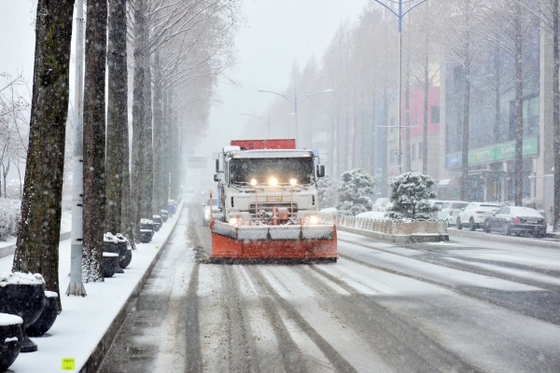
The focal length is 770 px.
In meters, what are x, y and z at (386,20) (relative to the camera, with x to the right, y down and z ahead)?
(9.92, -15.46, 71.75)

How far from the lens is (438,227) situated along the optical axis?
99.4 feet

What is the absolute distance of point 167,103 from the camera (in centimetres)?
5431

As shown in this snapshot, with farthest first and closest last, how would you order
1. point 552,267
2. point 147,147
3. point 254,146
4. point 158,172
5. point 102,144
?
1. point 158,172
2. point 147,147
3. point 254,146
4. point 552,267
5. point 102,144

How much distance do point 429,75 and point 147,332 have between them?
71.2 meters

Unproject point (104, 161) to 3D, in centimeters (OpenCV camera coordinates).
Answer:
(-303, -43, 1330)

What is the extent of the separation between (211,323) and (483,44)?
43.9 m

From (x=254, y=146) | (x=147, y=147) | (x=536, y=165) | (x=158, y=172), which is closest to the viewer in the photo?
(x=254, y=146)

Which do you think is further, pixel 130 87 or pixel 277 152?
pixel 130 87

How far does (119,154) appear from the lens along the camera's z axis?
1717cm

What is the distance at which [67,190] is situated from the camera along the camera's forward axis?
164 feet

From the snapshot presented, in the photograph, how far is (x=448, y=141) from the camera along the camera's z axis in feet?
229

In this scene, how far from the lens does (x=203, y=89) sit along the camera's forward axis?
69.0 meters

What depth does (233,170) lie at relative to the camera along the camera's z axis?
21.3 meters

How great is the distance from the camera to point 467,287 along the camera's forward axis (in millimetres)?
14227

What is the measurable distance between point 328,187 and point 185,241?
32.6m

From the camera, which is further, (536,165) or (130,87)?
(130,87)

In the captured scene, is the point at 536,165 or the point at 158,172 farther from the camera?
the point at 536,165

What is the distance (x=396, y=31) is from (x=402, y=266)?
5198 cm

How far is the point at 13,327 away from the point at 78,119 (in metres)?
5.32

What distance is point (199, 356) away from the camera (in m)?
8.15

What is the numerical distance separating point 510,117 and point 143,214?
3538 centimetres

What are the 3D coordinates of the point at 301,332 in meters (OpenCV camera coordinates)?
(0.26, 1.81, 9.55)
